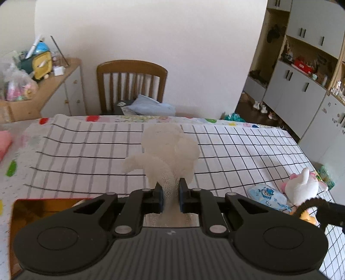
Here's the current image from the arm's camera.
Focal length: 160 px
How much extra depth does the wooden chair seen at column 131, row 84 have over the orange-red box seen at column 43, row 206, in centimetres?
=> 79.0
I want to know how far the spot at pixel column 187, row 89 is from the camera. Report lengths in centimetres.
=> 116.9
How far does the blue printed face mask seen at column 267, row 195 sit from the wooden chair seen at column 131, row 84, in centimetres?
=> 97.6
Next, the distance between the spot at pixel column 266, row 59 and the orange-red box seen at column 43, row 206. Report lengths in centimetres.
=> 329.9
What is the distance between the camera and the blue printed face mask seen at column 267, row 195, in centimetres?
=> 32.7
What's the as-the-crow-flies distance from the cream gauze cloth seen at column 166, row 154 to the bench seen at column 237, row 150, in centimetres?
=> 35.5
